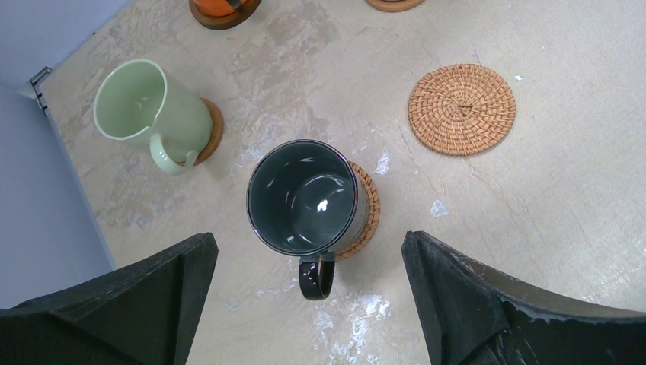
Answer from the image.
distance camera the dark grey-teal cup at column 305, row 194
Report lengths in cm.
Approximately 33.6 cm.
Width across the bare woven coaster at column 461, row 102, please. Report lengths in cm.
About 9.9 cm, judging by the image.
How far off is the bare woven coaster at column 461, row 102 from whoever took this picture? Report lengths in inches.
12.6 in from the camera.
